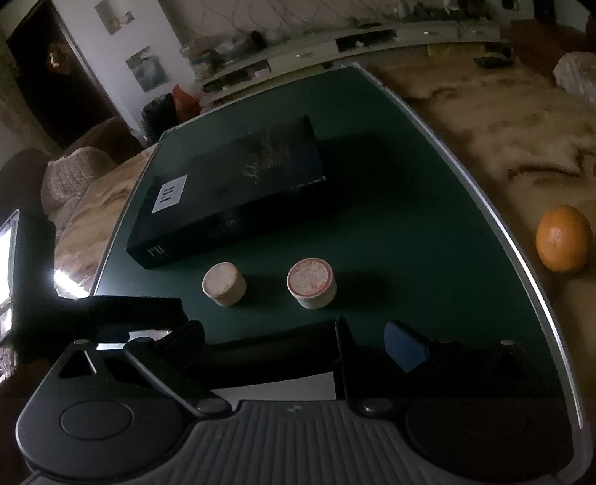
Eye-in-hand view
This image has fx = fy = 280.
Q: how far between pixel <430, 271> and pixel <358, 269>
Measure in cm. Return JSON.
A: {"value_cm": 6.7}
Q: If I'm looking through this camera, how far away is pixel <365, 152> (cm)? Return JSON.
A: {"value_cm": 36.3}
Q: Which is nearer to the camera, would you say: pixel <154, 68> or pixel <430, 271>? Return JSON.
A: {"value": "pixel <430, 271>"}
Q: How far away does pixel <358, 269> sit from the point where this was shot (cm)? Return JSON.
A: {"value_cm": 25.7}
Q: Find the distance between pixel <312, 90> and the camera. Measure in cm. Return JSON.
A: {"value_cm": 56.5}
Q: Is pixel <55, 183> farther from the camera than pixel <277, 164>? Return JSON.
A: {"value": true}
